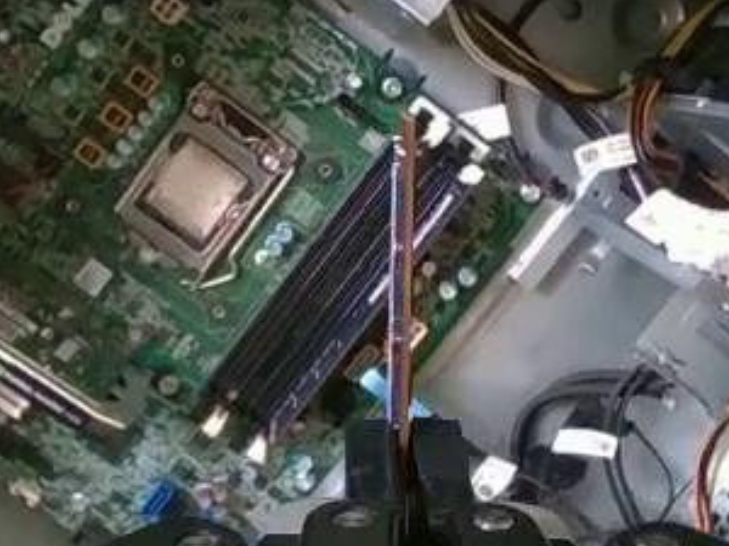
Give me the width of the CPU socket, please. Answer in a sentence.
The span of the CPU socket from edge to edge is 0.050 m.
